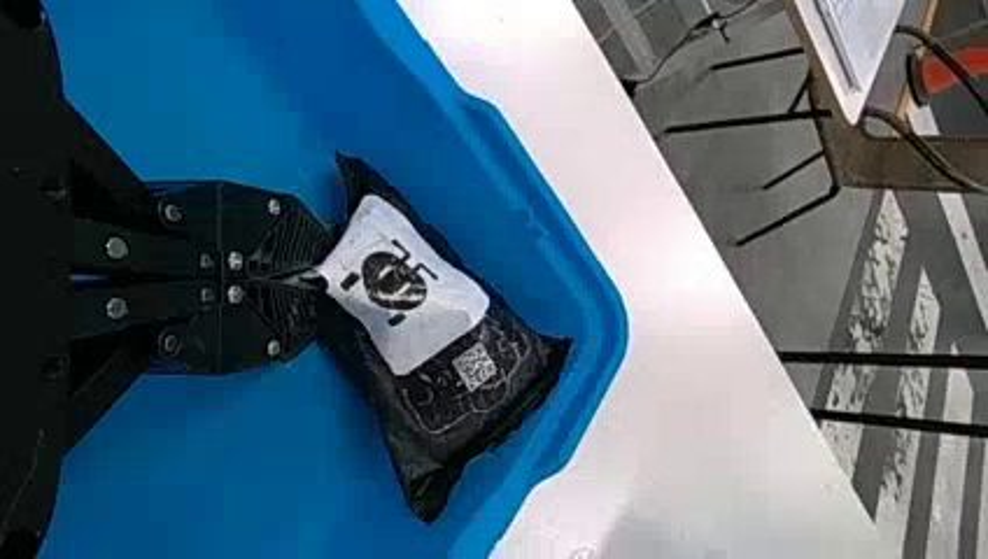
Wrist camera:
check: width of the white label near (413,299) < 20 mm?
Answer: no
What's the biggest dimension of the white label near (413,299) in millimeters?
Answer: 56 mm
